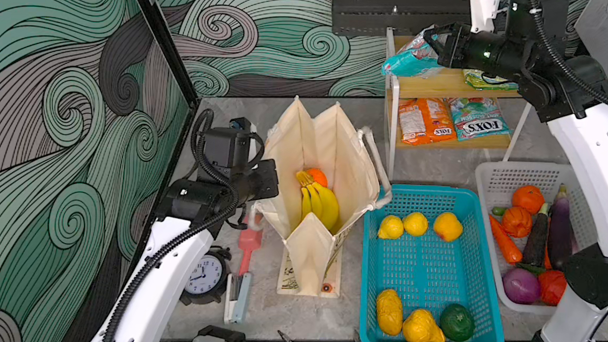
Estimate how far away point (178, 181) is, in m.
0.52
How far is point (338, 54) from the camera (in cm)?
115.8
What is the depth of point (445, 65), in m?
0.57
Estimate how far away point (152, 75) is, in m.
1.05
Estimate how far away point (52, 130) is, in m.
0.71
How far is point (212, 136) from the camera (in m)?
0.55
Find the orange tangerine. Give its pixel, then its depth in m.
(317, 175), 0.982 m
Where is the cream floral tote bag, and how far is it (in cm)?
(330, 170), 104.3 cm
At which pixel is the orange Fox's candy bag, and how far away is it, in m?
(421, 121), 0.933 m
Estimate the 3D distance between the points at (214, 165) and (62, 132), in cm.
40.8
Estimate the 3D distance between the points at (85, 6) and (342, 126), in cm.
58.6
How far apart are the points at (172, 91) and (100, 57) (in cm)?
32.5
